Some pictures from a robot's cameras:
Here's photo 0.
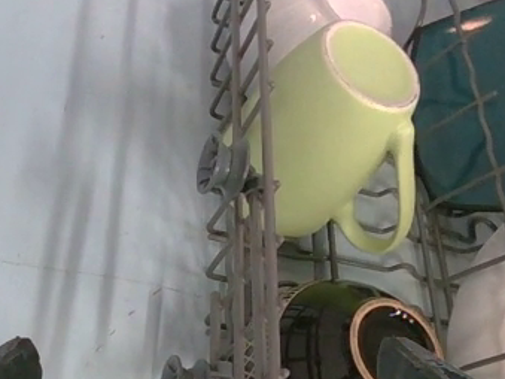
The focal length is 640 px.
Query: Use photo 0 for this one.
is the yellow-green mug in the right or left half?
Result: right
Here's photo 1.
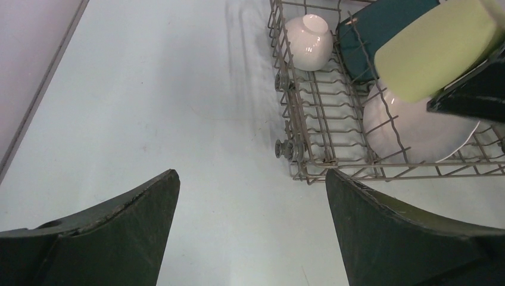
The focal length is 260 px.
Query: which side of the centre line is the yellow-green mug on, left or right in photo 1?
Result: right
